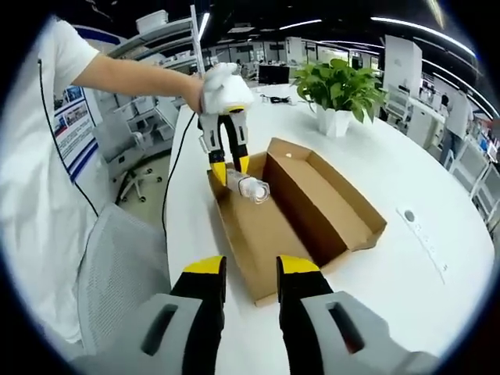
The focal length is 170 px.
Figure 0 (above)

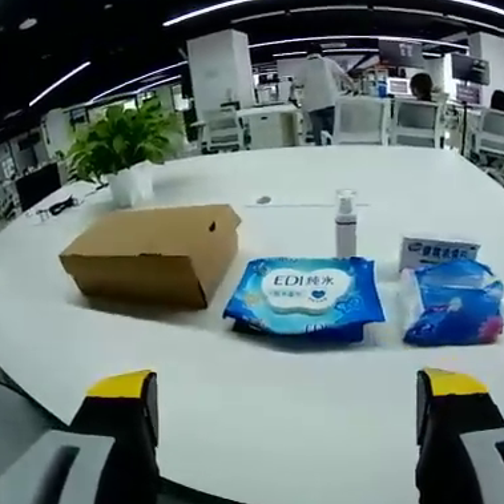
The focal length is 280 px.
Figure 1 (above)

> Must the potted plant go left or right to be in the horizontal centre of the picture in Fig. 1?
right
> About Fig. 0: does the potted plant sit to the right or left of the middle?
right
